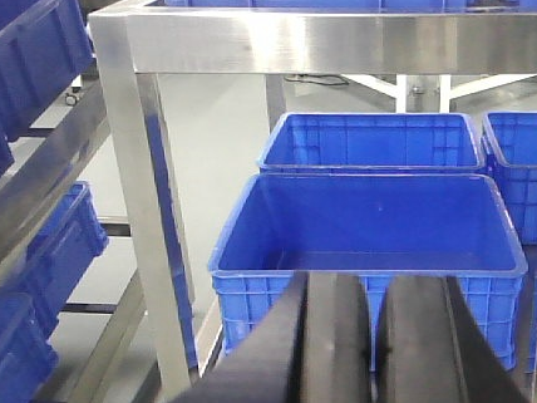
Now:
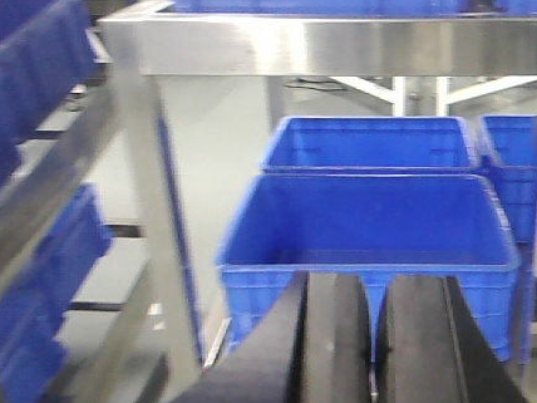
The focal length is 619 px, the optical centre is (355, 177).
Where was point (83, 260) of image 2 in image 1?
[77, 260]
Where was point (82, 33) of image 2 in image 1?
[78, 27]
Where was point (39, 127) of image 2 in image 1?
[32, 124]
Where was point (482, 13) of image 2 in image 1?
[491, 7]
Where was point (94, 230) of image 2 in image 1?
[90, 229]
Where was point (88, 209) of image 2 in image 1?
[83, 207]
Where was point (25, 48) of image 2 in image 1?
[15, 43]
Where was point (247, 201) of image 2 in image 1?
[245, 202]
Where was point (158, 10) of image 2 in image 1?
[149, 4]
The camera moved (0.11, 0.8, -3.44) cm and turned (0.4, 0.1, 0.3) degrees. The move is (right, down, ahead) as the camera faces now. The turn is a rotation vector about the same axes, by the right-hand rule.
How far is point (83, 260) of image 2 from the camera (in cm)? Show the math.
Same point in image 1: (77, 260)
Lens distortion: small
With the camera's turn undone = (77, 260) rotated by (-0.4, -0.1, -0.3) degrees = (76, 266)
Disparity in x = 76 - 83 = -7 px, too small to triangulate
Depth: about 130.2 cm
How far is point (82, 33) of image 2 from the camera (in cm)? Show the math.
Same point in image 1: (78, 27)
Lens distortion: small
With the camera's turn undone = (78, 27) rotated by (-0.4, -0.1, -0.3) degrees = (76, 33)
Disparity in x = 76 - 82 = -6 px, too small to triangulate
Depth: about 123.1 cm
